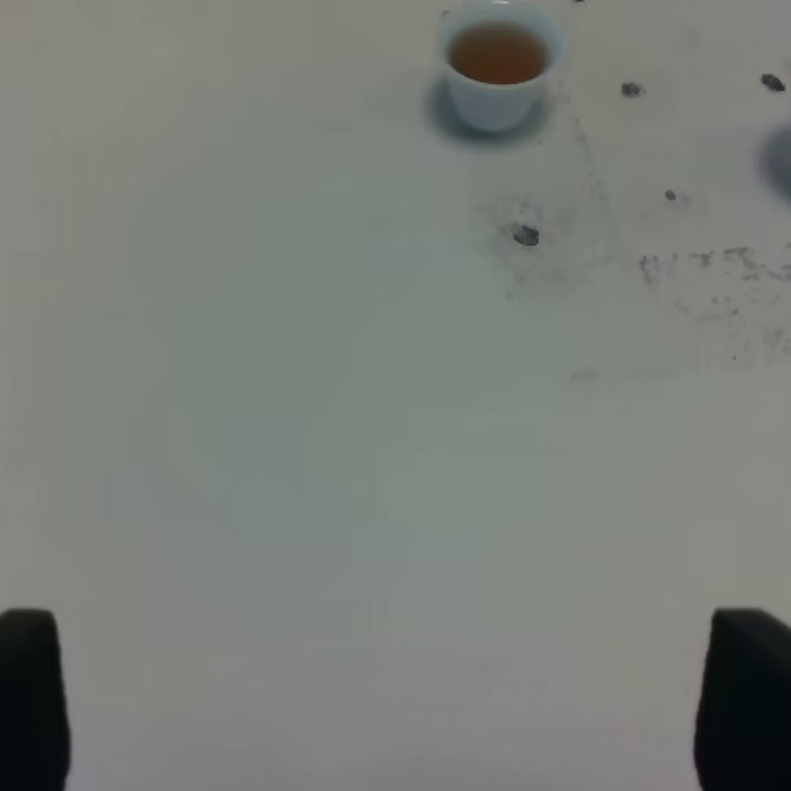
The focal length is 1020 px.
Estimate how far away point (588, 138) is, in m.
0.504
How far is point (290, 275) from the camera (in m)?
0.455
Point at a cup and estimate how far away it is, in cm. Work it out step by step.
Pixel: (492, 108)
Endpoints: (444, 78), (564, 45)
Size in the image = √((564 − 444)² + (78 − 45)²) = 124 px
True size ≈ 6.1 cm
Distance = focal length × true size / size in the image = 1020 × 6.1 / 124 = 50.2 cm
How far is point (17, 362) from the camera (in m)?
0.427
